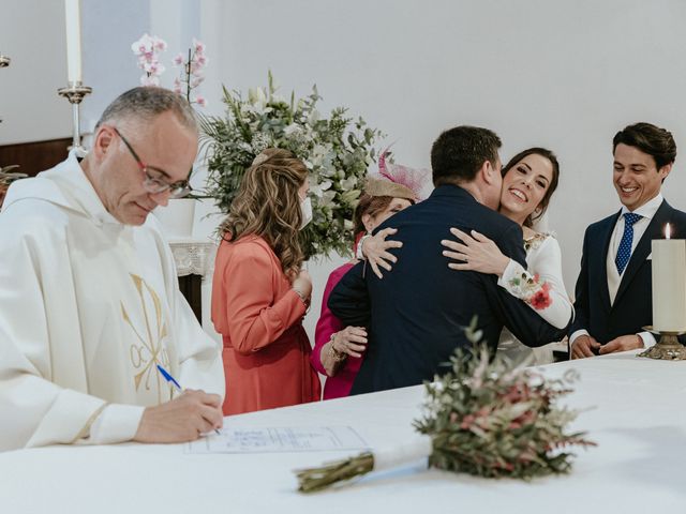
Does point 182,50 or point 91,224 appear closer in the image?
point 91,224

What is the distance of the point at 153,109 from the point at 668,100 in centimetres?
391

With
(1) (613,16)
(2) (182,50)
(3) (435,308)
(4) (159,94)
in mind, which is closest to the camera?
(4) (159,94)

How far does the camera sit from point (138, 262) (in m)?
2.57

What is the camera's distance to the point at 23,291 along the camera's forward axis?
2.12 metres

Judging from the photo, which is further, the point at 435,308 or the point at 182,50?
the point at 182,50

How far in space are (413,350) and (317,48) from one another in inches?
194

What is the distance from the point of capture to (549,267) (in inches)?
130

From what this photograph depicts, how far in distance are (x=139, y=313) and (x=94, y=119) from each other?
6.19m

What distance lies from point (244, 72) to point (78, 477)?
6.71 meters

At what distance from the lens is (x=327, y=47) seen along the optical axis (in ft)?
24.0

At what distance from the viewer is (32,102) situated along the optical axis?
333 inches

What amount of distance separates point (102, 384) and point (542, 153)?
234 centimetres

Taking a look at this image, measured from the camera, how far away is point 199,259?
5242 mm

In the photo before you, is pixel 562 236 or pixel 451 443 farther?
pixel 562 236

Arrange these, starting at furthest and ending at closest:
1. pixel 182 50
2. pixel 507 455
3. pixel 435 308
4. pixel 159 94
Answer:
1. pixel 182 50
2. pixel 435 308
3. pixel 159 94
4. pixel 507 455

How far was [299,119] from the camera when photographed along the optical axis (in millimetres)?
4039

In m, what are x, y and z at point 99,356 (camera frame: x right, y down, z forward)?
(-0.66, 0.27, 2.34)

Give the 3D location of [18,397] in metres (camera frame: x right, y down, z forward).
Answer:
(-0.72, 0.31, 1.91)

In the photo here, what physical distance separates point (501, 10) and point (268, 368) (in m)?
3.46

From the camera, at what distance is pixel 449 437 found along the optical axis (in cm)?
148

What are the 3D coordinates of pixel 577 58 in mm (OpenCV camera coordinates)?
(1528, -1297, 5605)

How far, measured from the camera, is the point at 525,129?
19.2ft
